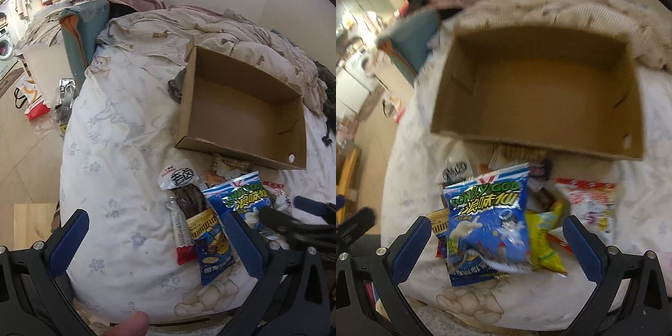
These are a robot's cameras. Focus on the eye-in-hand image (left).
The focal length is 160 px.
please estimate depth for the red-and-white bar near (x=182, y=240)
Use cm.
22.6 cm
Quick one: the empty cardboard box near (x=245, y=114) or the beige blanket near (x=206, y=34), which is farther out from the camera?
the beige blanket
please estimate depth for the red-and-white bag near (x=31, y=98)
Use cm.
76.1 cm
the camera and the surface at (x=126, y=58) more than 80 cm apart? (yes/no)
no
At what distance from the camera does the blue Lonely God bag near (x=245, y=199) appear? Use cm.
19.6 cm
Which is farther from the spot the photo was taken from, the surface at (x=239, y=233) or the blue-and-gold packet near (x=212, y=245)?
the blue-and-gold packet near (x=212, y=245)
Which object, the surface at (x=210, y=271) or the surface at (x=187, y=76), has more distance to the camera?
the surface at (x=187, y=76)
